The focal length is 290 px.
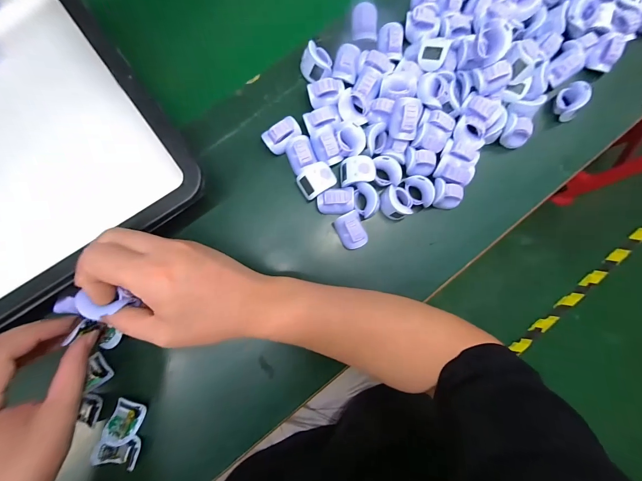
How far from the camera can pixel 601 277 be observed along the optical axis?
1.151 m

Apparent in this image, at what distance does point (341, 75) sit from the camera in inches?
13.36

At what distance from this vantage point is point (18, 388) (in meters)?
0.252

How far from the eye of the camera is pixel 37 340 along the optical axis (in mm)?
225

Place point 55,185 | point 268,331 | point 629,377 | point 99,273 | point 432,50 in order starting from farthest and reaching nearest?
point 629,377, point 55,185, point 432,50, point 268,331, point 99,273

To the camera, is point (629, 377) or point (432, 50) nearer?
point (432, 50)

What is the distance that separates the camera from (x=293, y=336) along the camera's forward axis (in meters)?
0.257

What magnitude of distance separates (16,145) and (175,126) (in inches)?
10.31

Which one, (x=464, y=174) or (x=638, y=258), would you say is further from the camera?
(x=638, y=258)

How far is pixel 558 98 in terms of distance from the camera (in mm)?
359

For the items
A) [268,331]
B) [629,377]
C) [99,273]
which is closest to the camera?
[99,273]

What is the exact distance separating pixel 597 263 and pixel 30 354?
163.0 centimetres

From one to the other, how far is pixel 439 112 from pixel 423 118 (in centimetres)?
1.8

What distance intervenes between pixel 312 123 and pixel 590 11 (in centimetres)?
36.8

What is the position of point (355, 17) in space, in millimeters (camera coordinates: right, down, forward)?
(41, -264, 346)

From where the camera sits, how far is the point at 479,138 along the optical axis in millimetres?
333

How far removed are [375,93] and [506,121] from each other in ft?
0.509

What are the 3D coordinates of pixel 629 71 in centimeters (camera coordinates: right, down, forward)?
(70.4, -38.5, 65.7)

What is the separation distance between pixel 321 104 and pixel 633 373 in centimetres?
218.4

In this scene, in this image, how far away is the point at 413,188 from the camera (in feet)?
1.112

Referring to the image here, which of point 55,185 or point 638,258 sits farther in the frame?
point 638,258

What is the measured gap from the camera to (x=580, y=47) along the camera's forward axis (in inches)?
13.85

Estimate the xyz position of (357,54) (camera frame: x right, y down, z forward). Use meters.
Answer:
(0.043, -0.219, 0.342)
